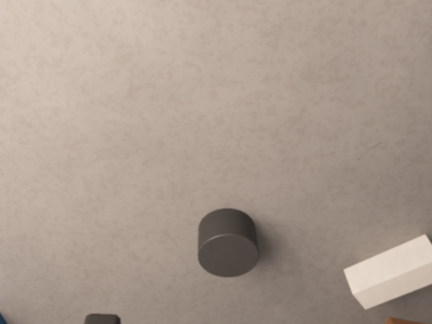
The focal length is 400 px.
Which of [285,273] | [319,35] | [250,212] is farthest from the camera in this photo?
[285,273]

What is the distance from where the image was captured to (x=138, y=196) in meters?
0.23

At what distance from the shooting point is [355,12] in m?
0.18

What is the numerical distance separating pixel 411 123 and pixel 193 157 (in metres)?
0.11

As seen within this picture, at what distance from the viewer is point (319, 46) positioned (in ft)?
0.62

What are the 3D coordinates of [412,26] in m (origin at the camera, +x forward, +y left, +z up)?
(0.184, -0.087, 0.060)

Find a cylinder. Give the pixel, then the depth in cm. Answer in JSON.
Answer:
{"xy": [228, 243], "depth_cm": 22.4}

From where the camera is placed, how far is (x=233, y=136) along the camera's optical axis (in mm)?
213

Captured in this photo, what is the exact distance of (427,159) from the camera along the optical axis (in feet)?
0.73

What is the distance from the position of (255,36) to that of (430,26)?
7.7 centimetres

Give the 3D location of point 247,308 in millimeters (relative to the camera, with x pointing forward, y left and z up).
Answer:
(292, -22, -106)

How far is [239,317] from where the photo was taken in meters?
0.30

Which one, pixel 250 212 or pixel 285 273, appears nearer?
pixel 250 212

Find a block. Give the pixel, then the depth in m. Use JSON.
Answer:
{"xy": [396, 273], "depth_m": 0.248}

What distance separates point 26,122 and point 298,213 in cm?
16.1

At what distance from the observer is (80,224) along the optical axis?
0.24 meters

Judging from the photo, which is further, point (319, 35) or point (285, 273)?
point (285, 273)

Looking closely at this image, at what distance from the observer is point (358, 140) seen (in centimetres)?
21.6
